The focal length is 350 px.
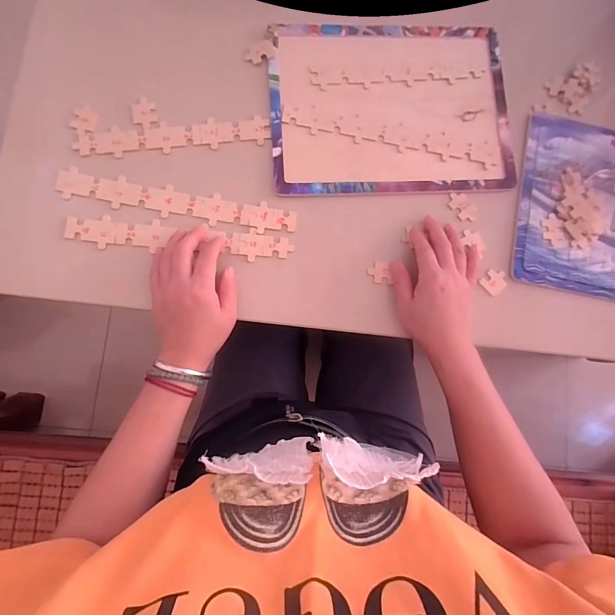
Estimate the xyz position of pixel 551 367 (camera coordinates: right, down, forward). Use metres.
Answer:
(0.641, 0.157, 0.907)

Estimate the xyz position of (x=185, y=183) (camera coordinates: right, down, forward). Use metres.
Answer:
(-0.141, -0.144, 0.400)

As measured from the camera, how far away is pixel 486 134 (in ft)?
1.412

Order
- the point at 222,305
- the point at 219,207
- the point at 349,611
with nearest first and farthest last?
the point at 349,611
the point at 222,305
the point at 219,207

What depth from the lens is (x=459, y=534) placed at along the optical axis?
21.8 cm

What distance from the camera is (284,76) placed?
0.418 metres

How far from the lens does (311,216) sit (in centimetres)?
40.5

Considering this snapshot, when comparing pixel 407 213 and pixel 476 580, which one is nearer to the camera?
pixel 476 580

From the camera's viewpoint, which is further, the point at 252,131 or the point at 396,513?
the point at 252,131

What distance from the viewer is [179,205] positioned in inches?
15.61

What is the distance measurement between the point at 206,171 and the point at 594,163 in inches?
18.75

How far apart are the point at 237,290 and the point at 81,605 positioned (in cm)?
27.1

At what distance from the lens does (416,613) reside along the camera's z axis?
6.88 inches

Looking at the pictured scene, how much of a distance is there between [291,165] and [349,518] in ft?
1.171

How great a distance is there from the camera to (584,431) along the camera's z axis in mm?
906

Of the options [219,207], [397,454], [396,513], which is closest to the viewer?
[396,513]

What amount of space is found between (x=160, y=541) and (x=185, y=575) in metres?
0.036

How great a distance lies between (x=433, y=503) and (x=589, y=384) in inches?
33.29

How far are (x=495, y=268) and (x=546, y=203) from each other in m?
0.103

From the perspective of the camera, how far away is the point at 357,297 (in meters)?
0.400

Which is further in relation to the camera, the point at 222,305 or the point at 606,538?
the point at 606,538

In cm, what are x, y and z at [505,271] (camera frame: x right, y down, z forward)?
(23.6, -4.3, 41.1)

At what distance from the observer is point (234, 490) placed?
0.825 feet
